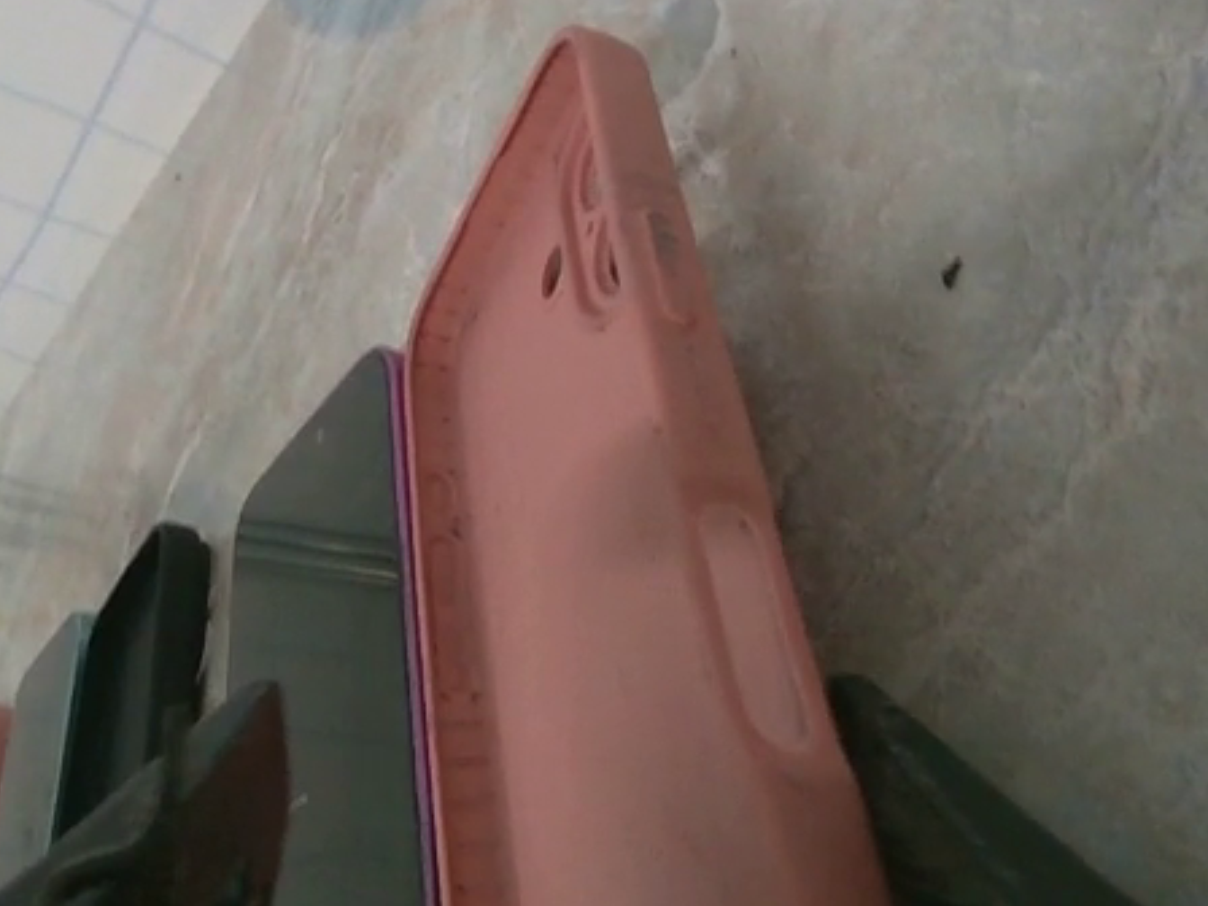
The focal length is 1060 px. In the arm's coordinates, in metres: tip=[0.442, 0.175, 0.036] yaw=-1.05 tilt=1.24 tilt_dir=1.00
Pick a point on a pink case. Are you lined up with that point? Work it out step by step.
Pink case: pixel (651, 829)
Spot straight below the gripper: (668, 754)
Error right in the image ~ -0.006 m
Error up in the image ~ -0.006 m
Image right, in the arm's axes = (cos(yaw), sin(yaw)) = (cos(-1.05), sin(-1.05)) = (0.498, -0.867)
Image up, in the arm's axes = (-sin(yaw), cos(yaw)) = (0.867, 0.498)
Move = error right * image right + error up * image up = -0.006 * (0.498, -0.867) + (-0.006) * (0.867, 0.498) = (-0.008, 0.002) m
Target = tip + move = (0.442, 0.175) + (-0.008, 0.002) = (0.434, 0.177) m
Length of the move = sqrt((-0.008)**2 + 0.002**2) = 0.008 m
Lined up (within 0.02 m)? 0.008 < 0.02, so yes
